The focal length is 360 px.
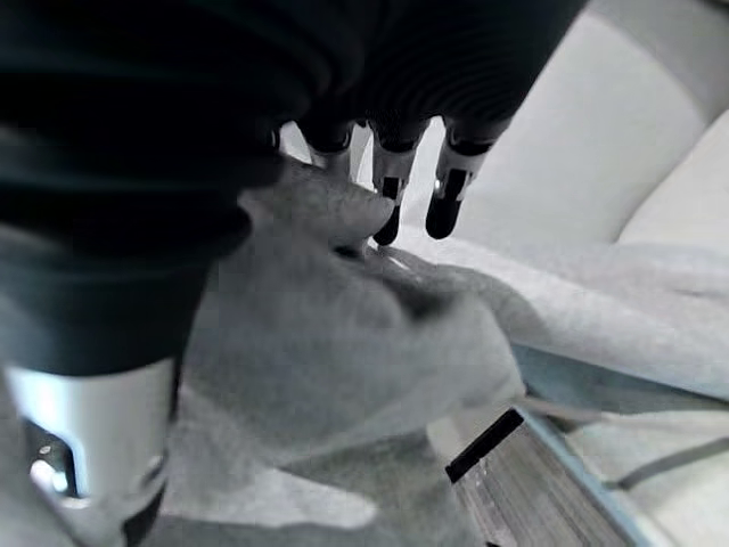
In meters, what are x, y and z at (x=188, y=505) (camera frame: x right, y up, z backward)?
(-0.057, -0.077, -0.129)

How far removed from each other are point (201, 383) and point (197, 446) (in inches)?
0.92

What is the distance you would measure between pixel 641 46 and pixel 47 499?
71.2 centimetres

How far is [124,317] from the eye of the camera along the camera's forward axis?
0.060 meters

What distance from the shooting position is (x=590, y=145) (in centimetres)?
51.5

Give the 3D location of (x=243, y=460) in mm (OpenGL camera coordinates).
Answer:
(-35, -58, -123)

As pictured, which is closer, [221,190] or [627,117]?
[221,190]

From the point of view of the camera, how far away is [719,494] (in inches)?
7.60

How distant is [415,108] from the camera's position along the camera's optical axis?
0.289ft

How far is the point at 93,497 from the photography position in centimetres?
6.9

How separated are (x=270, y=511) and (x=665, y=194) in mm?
611

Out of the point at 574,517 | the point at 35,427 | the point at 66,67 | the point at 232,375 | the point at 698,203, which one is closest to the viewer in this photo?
the point at 66,67

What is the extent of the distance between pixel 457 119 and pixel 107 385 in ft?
0.330

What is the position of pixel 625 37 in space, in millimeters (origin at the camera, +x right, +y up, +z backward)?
(371, 338, -474)

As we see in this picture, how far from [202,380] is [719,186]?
0.582 meters

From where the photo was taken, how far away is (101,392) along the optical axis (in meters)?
0.064

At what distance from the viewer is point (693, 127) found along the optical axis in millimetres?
499

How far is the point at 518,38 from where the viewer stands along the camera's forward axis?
0.228 ft

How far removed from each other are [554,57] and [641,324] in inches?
19.18

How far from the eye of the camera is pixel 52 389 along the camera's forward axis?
0.202ft

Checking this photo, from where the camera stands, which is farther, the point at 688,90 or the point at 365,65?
the point at 688,90

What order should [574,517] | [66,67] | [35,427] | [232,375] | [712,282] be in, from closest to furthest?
[66,67] → [35,427] → [232,375] → [712,282] → [574,517]
